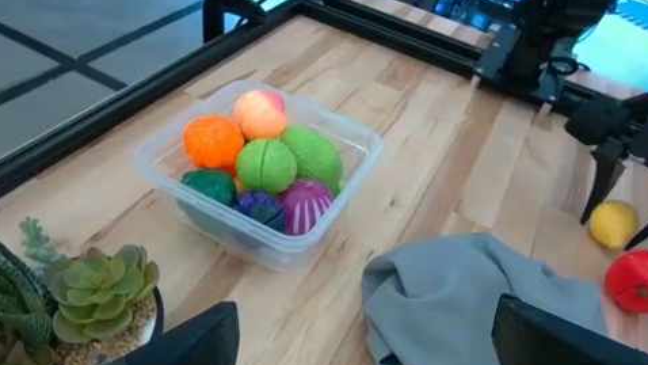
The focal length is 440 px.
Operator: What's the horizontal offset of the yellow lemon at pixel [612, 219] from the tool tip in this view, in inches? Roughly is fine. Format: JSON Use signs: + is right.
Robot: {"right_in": 11}
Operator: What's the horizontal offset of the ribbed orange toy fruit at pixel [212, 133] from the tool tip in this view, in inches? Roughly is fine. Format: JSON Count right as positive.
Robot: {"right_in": -4}
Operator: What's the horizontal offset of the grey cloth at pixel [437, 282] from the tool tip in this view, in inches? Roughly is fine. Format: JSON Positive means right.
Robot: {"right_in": 3}
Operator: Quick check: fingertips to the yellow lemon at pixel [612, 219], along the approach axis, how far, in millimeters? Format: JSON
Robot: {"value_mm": 333}
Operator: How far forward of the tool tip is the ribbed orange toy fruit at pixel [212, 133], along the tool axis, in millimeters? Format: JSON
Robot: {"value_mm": 285}
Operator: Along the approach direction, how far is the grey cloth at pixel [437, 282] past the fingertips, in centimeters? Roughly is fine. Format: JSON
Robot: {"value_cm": 21}
